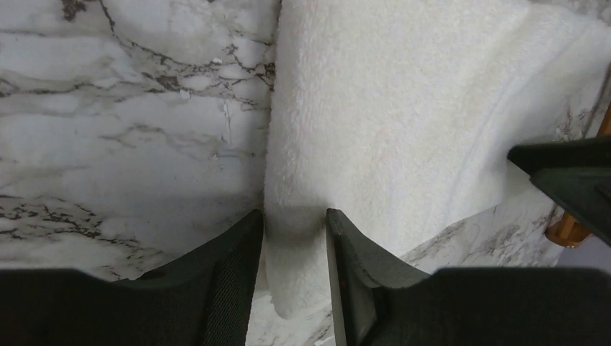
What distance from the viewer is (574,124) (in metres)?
0.38

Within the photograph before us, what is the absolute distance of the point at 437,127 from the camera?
0.20 m

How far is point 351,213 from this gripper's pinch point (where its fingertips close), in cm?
4.1

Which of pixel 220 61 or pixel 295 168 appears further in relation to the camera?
pixel 295 168

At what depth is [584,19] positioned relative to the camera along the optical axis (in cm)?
24.4

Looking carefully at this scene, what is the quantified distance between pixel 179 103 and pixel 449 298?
0.11 meters

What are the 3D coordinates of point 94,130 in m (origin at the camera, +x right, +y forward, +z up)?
(-0.070, 0.102, 0.015)

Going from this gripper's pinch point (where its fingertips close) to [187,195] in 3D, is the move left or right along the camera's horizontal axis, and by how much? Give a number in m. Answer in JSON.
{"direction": "left", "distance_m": 0.042}

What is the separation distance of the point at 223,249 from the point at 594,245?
77.2 cm

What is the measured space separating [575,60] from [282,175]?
0.29m

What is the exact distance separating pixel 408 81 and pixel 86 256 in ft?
0.55

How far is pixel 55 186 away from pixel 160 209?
3.4 centimetres

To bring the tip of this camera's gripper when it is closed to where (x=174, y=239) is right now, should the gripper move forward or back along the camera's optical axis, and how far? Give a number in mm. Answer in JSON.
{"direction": "back", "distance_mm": 18}

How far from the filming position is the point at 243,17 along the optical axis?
11.6cm

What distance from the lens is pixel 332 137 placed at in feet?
0.49

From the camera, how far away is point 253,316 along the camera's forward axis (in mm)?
175

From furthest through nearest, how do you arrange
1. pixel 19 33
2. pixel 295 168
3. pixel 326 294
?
pixel 326 294, pixel 295 168, pixel 19 33

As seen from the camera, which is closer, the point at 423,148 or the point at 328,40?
the point at 328,40

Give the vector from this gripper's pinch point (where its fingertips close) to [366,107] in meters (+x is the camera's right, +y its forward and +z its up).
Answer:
(0.036, 0.008, 0.054)

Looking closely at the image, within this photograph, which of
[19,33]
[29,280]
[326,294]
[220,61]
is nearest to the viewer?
[29,280]

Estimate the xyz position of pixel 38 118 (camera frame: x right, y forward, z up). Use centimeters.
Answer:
(-8.1, 9.2, 1.7)

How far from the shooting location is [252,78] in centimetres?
12.6

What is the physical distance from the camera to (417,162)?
195mm

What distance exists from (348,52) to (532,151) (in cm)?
20.8

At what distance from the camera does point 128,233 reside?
119 millimetres

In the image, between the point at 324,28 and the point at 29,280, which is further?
the point at 324,28

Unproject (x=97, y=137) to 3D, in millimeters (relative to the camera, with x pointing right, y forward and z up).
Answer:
(-70, 103, 13)
